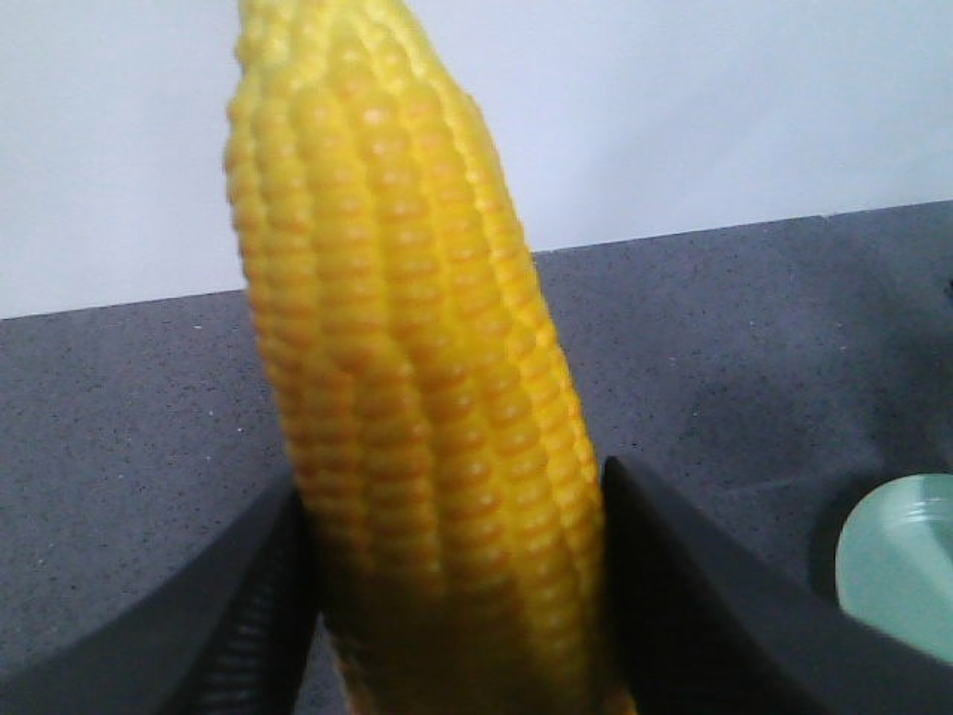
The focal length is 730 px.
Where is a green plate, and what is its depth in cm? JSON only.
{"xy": [895, 547], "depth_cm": 47.3}
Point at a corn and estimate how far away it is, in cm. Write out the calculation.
Location: (441, 450)
Opposite edges: (277, 396), (553, 327)
Span in the image = sqrt((553 - 277)^2 + (396 - 327)^2) = 284 px
True span: about 3.9 cm
Depth = focal length * true span / span in the image = 730 * 3.9 / 284 = 10.0 cm
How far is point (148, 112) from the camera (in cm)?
46.1
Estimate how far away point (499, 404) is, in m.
0.095
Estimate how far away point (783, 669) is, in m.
0.063
